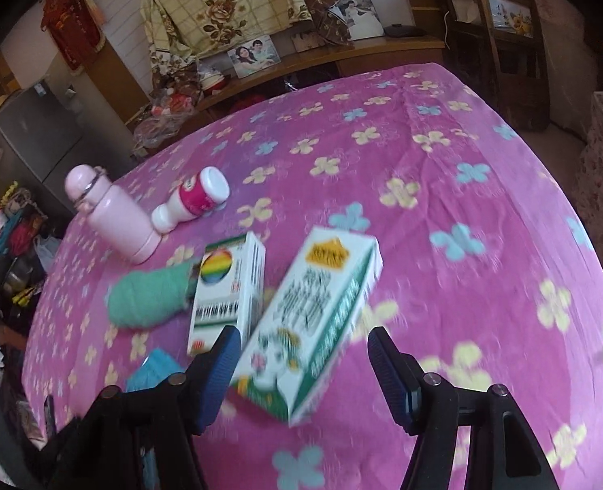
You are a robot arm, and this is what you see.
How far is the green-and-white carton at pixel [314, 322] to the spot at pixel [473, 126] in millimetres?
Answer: Roughly 308 millimeters.
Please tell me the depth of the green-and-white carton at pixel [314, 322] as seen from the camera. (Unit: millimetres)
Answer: Roughly 129 millimeters.
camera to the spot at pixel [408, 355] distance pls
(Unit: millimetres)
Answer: Roughly 88 millimeters.
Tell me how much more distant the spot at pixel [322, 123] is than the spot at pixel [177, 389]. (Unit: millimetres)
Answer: Roughly 281 millimeters.
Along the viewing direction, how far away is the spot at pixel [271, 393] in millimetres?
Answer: Roughly 113 millimeters.
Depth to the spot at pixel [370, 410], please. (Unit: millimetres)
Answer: Roughly 121 millimeters.
